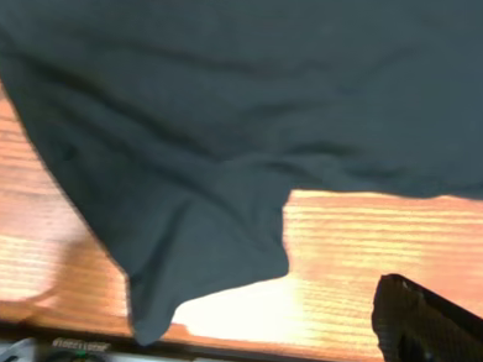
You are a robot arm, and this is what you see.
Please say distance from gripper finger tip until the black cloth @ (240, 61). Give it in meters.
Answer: 0.23 m
